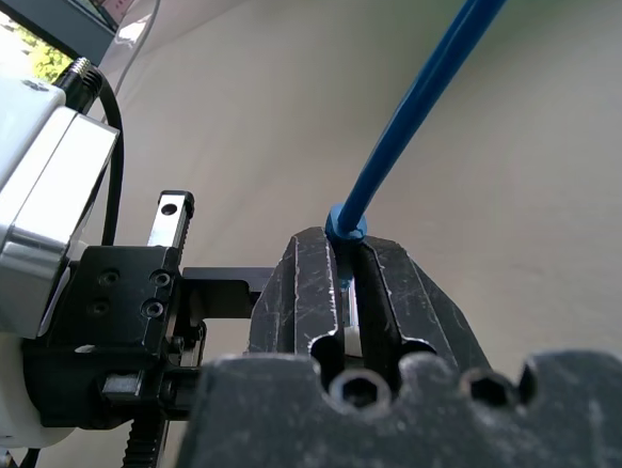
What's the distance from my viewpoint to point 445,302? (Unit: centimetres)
7.1 centimetres.

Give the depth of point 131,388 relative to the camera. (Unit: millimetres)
101 millimetres.

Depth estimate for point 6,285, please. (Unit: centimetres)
7.0 centimetres.

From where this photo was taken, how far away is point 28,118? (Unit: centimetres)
7.7 centimetres.

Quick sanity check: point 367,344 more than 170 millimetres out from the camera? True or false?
False.

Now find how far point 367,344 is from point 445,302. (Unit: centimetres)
1.5 centimetres.

